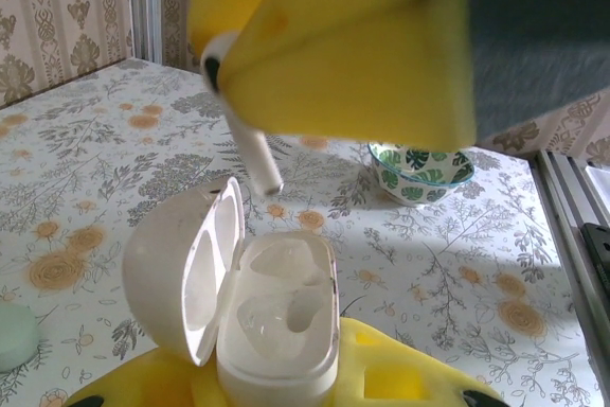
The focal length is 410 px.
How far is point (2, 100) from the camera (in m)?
0.566
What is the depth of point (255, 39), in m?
0.061
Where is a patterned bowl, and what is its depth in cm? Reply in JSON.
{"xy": [423, 170], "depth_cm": 51.7}
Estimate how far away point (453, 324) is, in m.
0.344
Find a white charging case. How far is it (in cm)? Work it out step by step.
Location: (280, 335)
Edge pixels: (165, 200), (330, 400)
Apparent span = √((330 − 165)² + (400 − 200)²) = 259 px
Real span ≈ 4.5 cm
Depth = focal length × real span / apparent span = 410 × 4.5 / 259 = 7.1 cm
